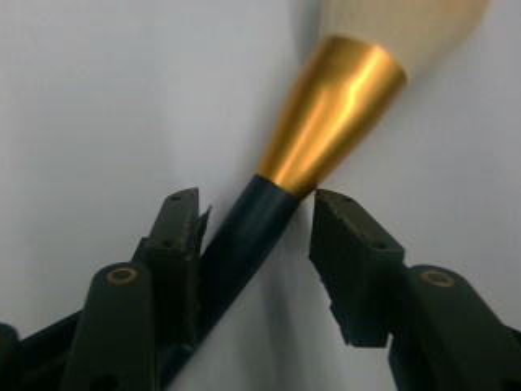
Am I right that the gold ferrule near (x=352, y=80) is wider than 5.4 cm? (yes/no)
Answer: No
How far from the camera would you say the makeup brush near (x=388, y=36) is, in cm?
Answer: Around 8.4 cm.
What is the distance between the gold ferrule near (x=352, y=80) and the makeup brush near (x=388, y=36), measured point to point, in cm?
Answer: Best guess: 1.2 cm.
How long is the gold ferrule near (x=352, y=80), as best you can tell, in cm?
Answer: 4.1 cm, roughly.
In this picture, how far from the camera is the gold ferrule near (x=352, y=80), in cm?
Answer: 8.9 cm from the camera.
